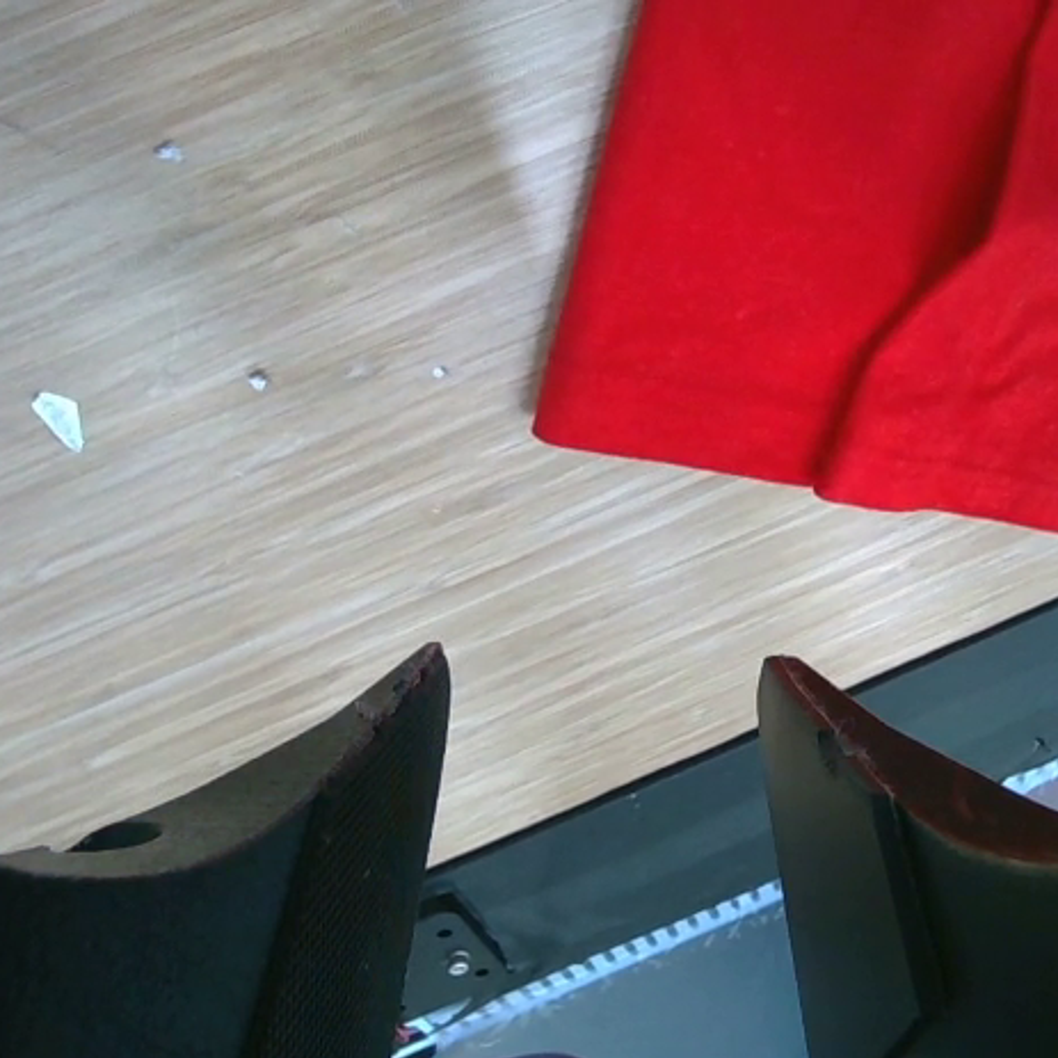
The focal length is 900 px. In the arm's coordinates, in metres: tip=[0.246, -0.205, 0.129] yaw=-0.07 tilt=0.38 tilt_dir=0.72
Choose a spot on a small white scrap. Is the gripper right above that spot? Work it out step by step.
Small white scrap: pixel (58, 412)
Going straight down, the gripper lands at: (493, 379)
Offset right in the picture ≈ -0.106 m
Offset up in the picture ≈ 0.004 m
Picture right, in the arm's axes = (cos(yaw), sin(yaw)) = (cos(-0.07), sin(-0.07)) = (0.998, -0.070)
Picture up, in the arm's axes = (-sin(yaw), cos(yaw)) = (0.070, 0.998)
Move = offset right × picture right + offset up × picture up = -0.106 × (0.998, -0.070) + 0.004 × (0.070, 0.998) = (-0.106, 0.011) m
Goal = tip + move = (0.246, -0.205) + (-0.106, 0.011) = (0.140, -0.194) m
Length of the move = √((-0.106)² + 0.011²) = 0.107 m
Lined up (within 0.02 m)? 0.107 ≥ 0.02, so no
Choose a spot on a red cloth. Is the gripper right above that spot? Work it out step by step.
Red cloth: pixel (915, 252)
Going straight down, the gripper lands at: (493, 379)
Offset right in the picture ≈ 0.119 m
Offset up in the picture ≈ 0.027 m
Picture right, in the arm's axes = (cos(yaw), sin(yaw)) = (cos(-0.07), sin(-0.07)) = (0.998, -0.070)
Picture up, in the arm's axes = (-sin(yaw), cos(yaw)) = (0.070, 0.998)
Move = offset right × picture right + offset up × picture up = 0.119 × (0.998, -0.070) + 0.027 × (0.070, 0.998) = (0.121, 0.019) m
Goal = tip + move = (0.246, -0.205) + (0.121, 0.019) = (0.367, -0.186) m
Length of the move = √(0.121² + 0.019²) = 0.122 m
Lined up (within 0.02 m)? 0.122 ≥ 0.02, so no
